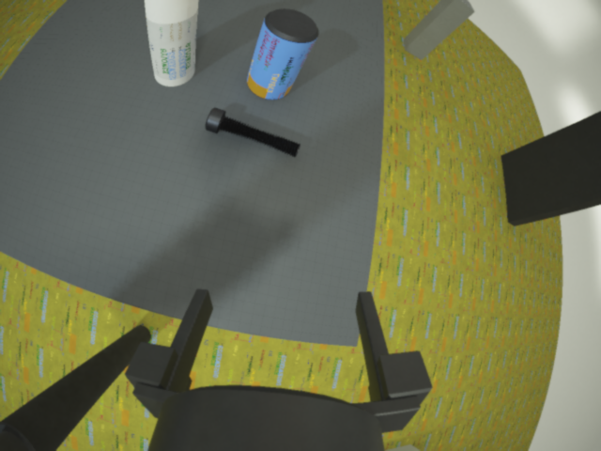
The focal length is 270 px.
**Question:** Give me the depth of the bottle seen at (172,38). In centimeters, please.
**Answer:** 22.7 cm

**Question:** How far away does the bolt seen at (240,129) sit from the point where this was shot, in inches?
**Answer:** 12.1 in

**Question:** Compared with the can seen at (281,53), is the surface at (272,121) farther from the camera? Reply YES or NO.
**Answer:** YES

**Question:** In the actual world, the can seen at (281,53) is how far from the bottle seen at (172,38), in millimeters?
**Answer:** 128 mm

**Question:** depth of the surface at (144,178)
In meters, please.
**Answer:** 0.279 m

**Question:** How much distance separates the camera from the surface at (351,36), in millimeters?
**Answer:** 445 mm

